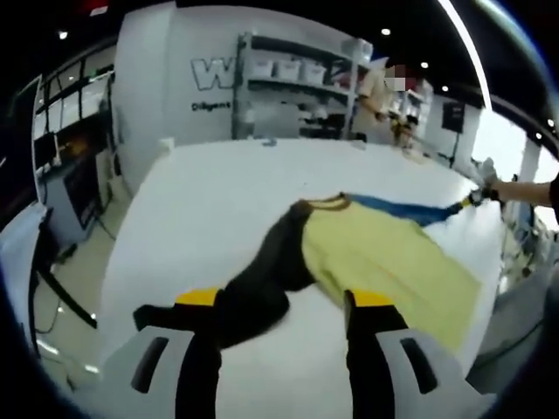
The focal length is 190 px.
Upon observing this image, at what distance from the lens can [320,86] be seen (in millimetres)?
1949

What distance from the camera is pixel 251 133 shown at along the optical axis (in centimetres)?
176.5

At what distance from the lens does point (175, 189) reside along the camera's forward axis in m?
0.44

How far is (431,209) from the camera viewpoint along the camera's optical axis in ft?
1.50

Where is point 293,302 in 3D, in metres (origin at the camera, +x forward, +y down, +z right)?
(0.220, 0.120, 0.014)

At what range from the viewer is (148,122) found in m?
1.65

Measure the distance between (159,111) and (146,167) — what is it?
74.5 cm

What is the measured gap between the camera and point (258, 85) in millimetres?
2190

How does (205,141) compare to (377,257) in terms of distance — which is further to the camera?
(205,141)

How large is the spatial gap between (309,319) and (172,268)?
21.2 centimetres

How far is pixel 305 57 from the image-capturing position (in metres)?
2.14

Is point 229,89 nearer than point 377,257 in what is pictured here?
No

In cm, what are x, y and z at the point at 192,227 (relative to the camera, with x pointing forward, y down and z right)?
(32.5, 3.4, -17.4)

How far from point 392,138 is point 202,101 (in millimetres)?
2348

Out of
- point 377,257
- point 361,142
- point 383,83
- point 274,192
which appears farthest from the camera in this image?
point 383,83

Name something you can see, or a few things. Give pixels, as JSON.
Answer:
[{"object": "black sleeve", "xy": [262, 284]}]

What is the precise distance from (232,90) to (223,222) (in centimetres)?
247.5

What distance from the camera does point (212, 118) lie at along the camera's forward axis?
86.60 inches
